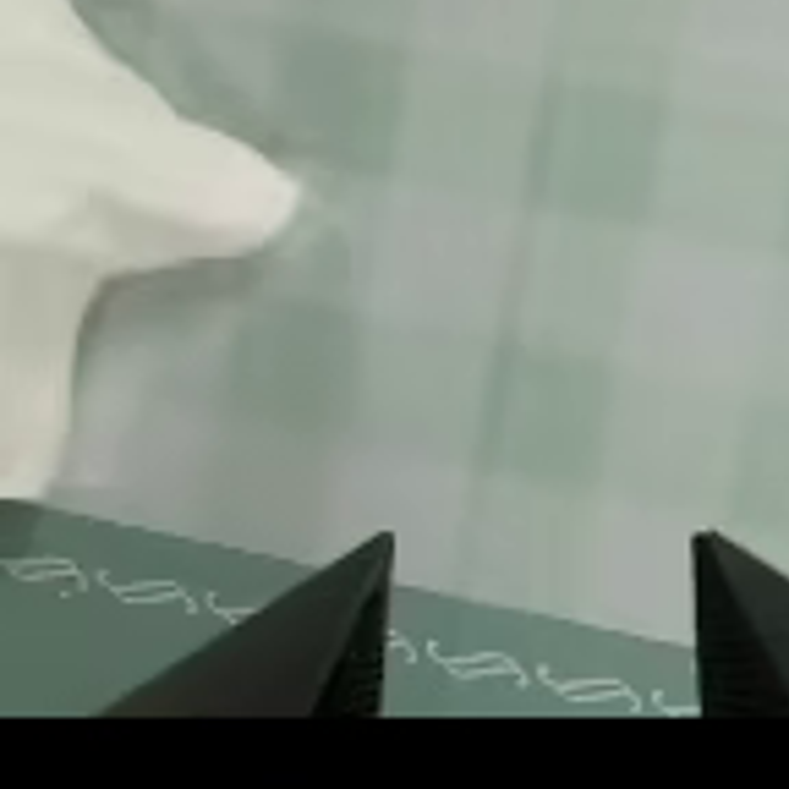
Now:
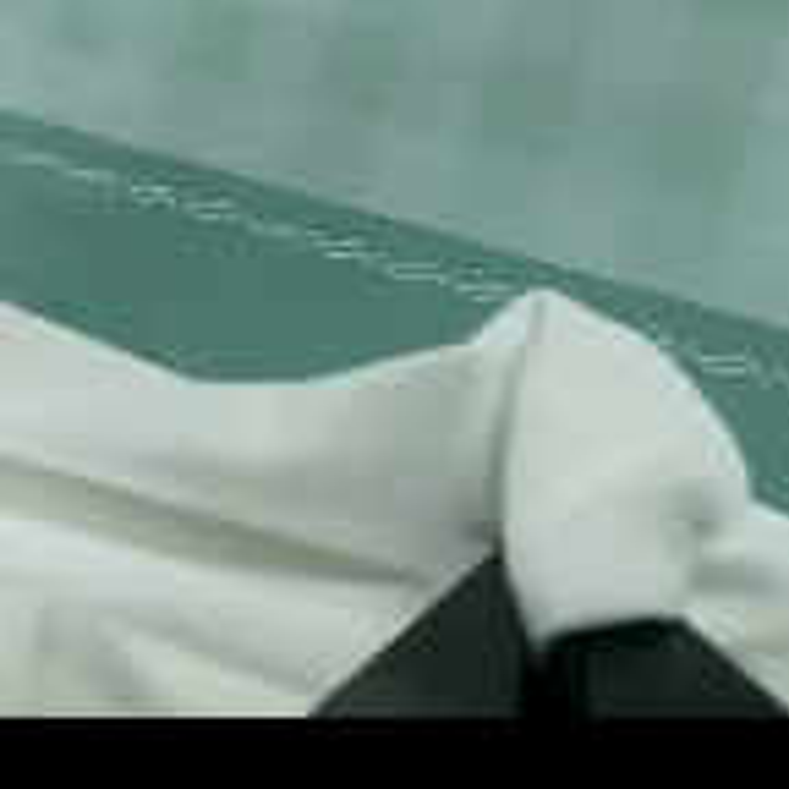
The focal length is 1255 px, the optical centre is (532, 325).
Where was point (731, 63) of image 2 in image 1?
[364, 247]
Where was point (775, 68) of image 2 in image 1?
[422, 253]
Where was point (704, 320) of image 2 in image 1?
hidden
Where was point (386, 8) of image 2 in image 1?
out of view
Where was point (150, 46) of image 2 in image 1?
out of view
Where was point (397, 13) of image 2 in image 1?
out of view
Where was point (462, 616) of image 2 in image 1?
on the gripper
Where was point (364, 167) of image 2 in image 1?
out of view
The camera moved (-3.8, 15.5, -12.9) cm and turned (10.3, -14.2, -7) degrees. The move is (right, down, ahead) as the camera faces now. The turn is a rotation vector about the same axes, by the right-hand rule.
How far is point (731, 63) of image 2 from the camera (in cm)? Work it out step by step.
In image 1: (364, 247)
Lens distortion: small
Corrected for the turn = (364, 247) rotated by (-10.3, 14.2, 7) degrees = (674, 473)
Shift in y = 473 − 63 = 410 px
Pixels from centre = 473 − 325 = 148 px
Depth = (focal length × move down − pixels from centre × move ahead) ÷ shift = (1255 × 15.5 − 148 × (-12.9)) ÷ 410 = (19452.5 − (-1909.2)) ÷ 410 = 21361.7 ÷ 410 = 52.1 cm
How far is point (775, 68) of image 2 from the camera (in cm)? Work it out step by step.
In image 1: (422, 253)
Lens distortion: small
Corrected for the turn = (422, 253) rotated by (-10.3, 14.2, 7) degrees = (731, 487)
Shift in y = 487 − 68 = 419 px
Pixels from centre = 487 − 325 = 162 px
Depth = (focal length × move down − pixels from centre × move ahead) ÷ shift = (1255 × 15.5 − 162 × (-12.9)) ÷ 419 = (19452.5 − (-2089.8)) ÷ 419 = 21542.3 ÷ 419 = 51.4 cm
